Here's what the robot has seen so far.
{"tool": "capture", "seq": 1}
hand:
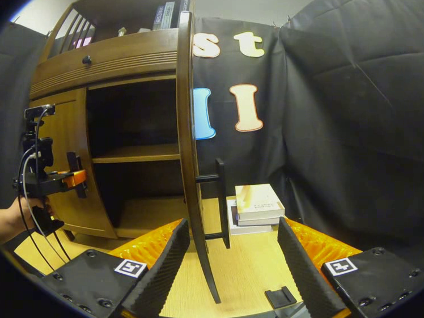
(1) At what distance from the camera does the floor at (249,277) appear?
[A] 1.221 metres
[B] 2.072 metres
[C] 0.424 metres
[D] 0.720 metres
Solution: C
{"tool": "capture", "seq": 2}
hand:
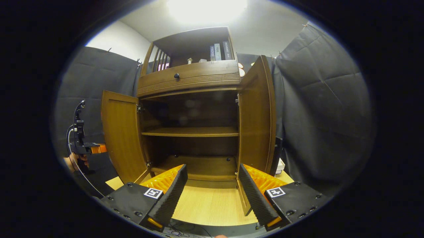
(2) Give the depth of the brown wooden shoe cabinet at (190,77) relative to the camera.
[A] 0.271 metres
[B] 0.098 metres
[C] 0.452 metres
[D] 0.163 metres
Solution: C
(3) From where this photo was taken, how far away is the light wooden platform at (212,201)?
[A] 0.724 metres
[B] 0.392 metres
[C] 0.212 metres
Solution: B
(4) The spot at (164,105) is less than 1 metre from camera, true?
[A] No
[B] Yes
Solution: B
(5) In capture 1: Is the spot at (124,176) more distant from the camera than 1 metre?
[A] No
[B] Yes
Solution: A
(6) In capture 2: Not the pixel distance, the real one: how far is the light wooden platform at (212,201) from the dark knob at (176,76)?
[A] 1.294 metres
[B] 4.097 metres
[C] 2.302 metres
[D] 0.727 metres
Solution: D
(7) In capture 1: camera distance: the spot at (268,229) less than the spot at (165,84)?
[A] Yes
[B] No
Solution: B
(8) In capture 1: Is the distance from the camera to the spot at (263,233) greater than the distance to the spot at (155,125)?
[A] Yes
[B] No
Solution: B
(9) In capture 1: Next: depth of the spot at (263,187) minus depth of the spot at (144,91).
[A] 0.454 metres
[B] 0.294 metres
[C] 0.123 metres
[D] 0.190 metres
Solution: B
